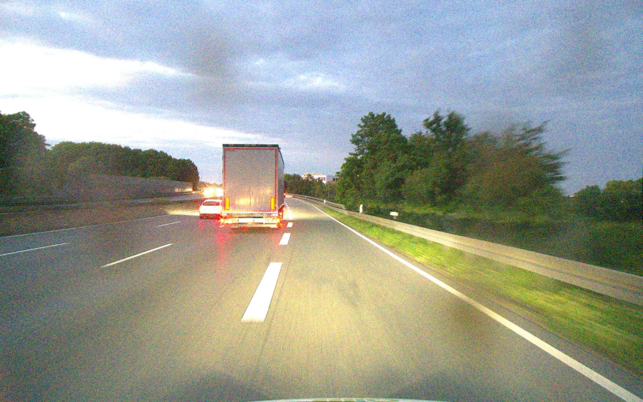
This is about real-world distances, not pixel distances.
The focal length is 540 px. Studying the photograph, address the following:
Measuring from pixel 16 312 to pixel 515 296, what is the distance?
730 cm

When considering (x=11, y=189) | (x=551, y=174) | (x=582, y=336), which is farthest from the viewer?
(x=11, y=189)

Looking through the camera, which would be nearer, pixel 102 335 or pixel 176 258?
pixel 102 335

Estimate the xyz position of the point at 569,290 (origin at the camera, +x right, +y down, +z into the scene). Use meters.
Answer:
(3.84, 1.41, 8.56)

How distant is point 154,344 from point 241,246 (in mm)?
12320

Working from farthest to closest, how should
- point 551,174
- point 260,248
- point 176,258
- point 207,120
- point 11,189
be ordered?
point 11,189, point 207,120, point 551,174, point 260,248, point 176,258

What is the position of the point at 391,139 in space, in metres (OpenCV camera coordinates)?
(5.87, -5.01, 48.77)

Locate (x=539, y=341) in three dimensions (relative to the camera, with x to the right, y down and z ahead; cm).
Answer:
(236, 152, 600)

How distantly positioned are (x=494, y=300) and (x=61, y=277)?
8190 mm

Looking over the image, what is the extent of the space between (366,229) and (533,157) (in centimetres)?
943

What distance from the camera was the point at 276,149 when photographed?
77.8ft

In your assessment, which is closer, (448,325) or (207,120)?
(448,325)

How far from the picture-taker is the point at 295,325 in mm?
6676

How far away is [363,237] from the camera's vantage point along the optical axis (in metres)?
22.7

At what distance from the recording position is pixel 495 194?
1907 centimetres

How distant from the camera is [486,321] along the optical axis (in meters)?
6.93

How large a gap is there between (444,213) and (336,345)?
79.8ft

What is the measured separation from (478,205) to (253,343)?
17408mm

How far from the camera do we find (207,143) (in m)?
23.4

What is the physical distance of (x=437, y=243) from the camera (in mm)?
15653

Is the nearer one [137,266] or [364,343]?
[364,343]

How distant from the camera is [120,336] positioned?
20.0ft

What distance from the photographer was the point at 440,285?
9841 millimetres
